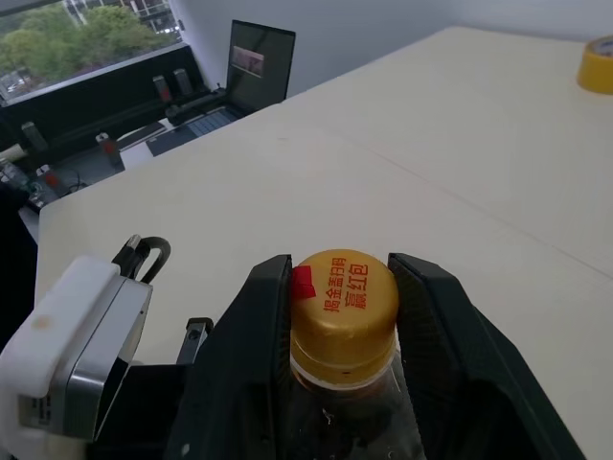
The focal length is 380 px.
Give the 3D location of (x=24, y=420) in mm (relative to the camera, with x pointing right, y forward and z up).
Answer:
(-73, 99, -51)

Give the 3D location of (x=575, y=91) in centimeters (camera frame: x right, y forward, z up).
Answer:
(33.0, 45.1, 16.5)

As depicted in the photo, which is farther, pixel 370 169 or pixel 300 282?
pixel 370 169

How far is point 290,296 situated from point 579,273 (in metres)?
0.266

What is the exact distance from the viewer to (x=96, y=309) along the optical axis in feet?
0.370

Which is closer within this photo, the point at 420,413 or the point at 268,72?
the point at 420,413

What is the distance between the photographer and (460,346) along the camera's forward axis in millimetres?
63

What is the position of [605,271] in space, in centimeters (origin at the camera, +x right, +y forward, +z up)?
(21.2, 26.0, -3.0)

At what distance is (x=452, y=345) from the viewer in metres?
0.063

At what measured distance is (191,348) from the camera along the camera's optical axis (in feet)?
0.536

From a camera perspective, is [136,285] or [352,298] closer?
[352,298]

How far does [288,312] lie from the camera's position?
8.3cm

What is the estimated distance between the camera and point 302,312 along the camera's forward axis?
0.281 ft

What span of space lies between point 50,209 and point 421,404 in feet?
1.928

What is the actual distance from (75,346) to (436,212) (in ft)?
1.009

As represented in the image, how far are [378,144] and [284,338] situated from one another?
41.3 cm

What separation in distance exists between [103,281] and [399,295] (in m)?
0.092

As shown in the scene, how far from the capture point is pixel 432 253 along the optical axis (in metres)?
0.308

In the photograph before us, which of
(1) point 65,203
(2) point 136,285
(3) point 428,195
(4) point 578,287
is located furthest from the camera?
(1) point 65,203

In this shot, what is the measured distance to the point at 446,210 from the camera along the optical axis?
1.124 ft

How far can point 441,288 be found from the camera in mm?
75

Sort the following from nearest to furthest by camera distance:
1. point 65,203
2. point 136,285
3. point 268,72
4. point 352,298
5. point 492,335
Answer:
point 492,335 < point 352,298 < point 136,285 < point 65,203 < point 268,72
